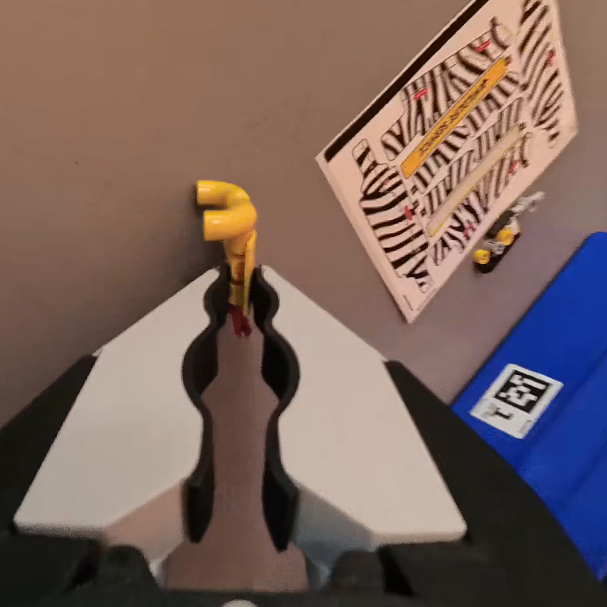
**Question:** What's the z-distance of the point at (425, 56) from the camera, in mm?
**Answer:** 197 millimetres

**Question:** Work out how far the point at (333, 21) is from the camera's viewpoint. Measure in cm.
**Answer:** 17 centimetres

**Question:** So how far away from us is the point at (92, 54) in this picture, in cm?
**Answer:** 12 centimetres

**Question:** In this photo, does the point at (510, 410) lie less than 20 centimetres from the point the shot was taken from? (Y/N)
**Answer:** N

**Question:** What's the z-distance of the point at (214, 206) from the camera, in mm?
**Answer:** 153 millimetres

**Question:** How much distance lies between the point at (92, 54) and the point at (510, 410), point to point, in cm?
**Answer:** 27 centimetres

